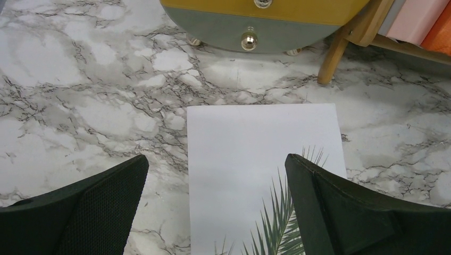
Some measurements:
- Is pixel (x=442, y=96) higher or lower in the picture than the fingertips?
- Higher
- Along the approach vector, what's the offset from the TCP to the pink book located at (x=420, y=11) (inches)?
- 5.3 inches
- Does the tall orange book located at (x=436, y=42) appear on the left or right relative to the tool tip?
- Right
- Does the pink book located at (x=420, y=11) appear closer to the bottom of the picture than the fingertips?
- No
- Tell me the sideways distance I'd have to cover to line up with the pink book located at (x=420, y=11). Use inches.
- Right 7.3 inches
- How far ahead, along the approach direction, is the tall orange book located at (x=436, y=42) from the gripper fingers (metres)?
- 0.116 metres
